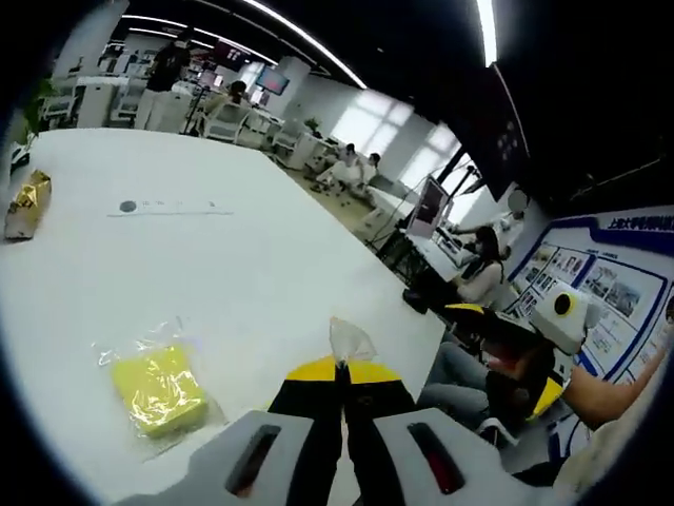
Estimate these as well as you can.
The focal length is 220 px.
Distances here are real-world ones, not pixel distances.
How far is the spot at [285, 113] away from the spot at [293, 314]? The segment joining the spot at [285, 113] and the spot at [293, 314] has a length of 691 cm.
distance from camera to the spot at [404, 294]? The distance between the camera and the spot at [404, 294] comes out to 65 cm.
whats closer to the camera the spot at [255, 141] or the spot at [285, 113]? Of the spot at [255, 141] and the spot at [285, 113], the one in front from the camera's view is the spot at [255, 141].
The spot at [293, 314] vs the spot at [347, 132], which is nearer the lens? From the camera's viewpoint, the closer of the spot at [293, 314] and the spot at [347, 132] is the spot at [293, 314].
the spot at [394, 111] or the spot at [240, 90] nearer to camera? Depth-wise, of the spot at [394, 111] and the spot at [240, 90], the nearer is the spot at [240, 90].
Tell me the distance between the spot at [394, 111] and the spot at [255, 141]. The 3D distance between the spot at [394, 111] and the spot at [255, 141] comes to 326 cm.
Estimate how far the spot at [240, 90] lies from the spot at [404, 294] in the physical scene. The distance separating the spot at [404, 294] and the spot at [240, 90] is roughly 266 cm.
